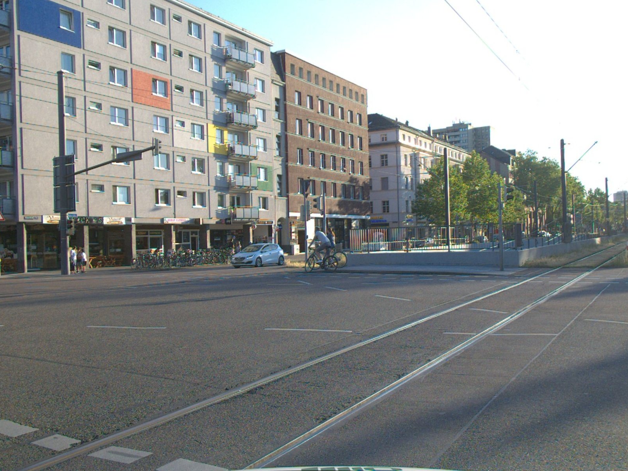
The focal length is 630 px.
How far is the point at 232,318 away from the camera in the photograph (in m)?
12.0

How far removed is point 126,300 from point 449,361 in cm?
1059

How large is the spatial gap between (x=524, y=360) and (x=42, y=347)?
6.64 metres

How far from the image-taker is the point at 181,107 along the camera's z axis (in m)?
53.3

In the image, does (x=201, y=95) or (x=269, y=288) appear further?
(x=201, y=95)

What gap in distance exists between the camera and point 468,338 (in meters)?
9.30

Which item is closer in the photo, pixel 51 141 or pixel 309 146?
pixel 51 141

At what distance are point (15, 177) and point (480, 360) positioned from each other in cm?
3962

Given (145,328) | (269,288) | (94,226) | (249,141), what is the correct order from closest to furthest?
(145,328), (269,288), (94,226), (249,141)

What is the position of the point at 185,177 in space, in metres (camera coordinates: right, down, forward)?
(-10.82, -4.68, 53.31)

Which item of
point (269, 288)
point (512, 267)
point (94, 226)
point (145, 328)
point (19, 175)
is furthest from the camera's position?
point (94, 226)

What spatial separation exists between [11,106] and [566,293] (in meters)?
37.9

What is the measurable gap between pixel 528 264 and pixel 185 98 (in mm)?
35336

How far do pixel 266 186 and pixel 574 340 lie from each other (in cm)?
5603

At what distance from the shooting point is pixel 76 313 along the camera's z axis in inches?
519

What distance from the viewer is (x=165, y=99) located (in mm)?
51358

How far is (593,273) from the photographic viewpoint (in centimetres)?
2156

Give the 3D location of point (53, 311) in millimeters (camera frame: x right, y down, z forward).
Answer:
(-5590, 1563, 13642)

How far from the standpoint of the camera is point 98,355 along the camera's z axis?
853cm

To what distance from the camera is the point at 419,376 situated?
6.93 m

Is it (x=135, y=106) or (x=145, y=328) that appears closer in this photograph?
(x=145, y=328)

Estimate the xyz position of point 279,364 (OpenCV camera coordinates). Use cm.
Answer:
(-43, 152, 788)

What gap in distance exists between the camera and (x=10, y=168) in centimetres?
3989
